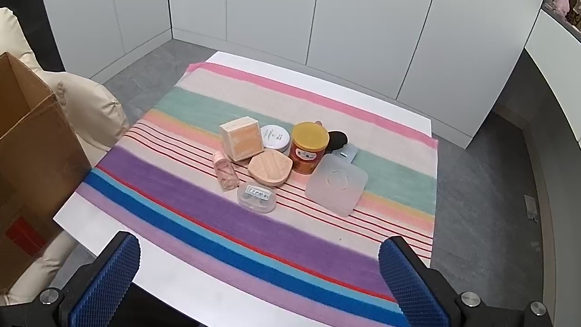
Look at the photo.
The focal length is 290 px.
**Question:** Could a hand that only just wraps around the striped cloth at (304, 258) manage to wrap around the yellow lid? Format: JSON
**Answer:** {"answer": "yes"}

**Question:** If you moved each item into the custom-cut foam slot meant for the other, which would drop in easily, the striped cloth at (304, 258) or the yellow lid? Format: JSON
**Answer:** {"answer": "the yellow lid"}

